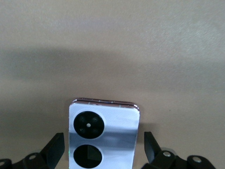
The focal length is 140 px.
From the viewpoint of this photo, the surface at (141,25) is thirteen centimetres away.
The phone at (104,137) is at a depth of fourteen centimetres.
The distance between the lens and the surface at (53,11) is thirteen centimetres.
Looking through the camera, the surface at (29,12) is about thirteen centimetres away.
